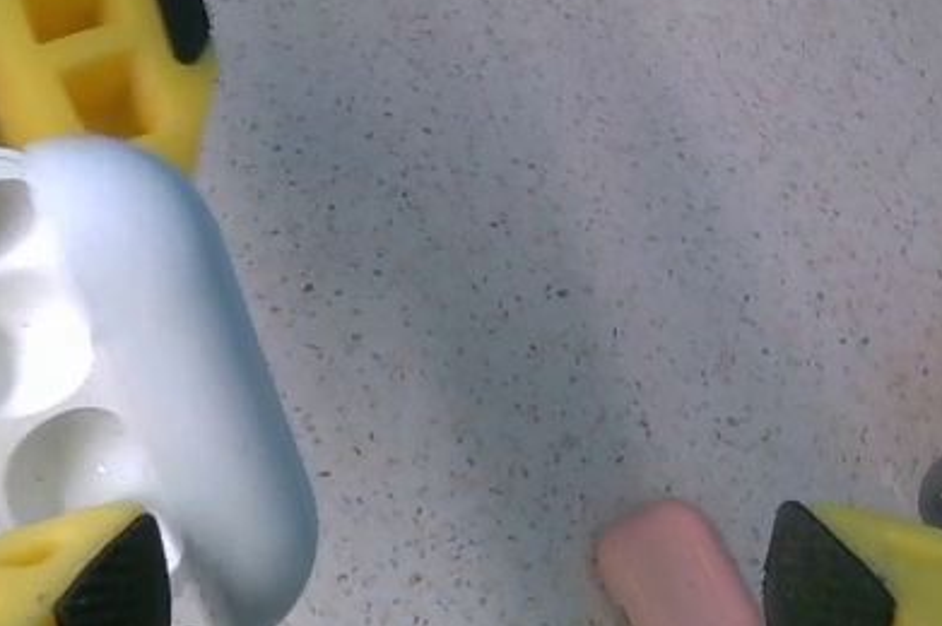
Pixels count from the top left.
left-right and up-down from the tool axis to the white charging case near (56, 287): 4.3 cm to the left, 2.1 cm up.
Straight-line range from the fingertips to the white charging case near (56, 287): 5.0 cm.
